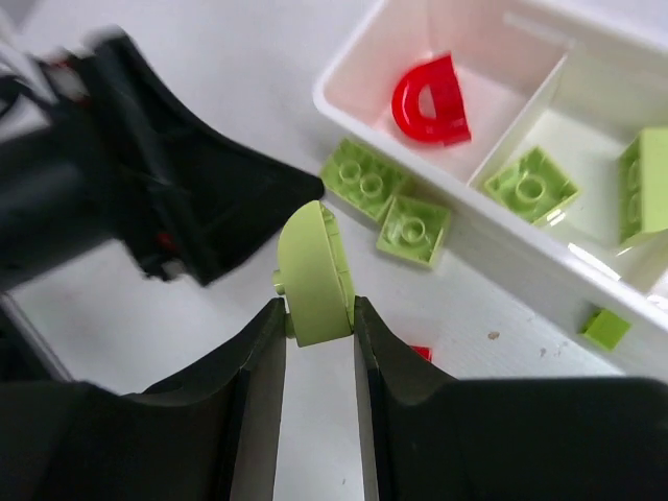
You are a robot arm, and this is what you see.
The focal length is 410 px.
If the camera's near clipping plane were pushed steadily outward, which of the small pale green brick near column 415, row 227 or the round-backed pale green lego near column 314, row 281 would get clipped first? the round-backed pale green lego
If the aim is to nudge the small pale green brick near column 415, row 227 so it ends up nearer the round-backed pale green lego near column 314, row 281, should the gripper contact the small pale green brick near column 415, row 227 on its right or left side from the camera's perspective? right
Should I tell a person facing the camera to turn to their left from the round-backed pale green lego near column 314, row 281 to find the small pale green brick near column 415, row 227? yes
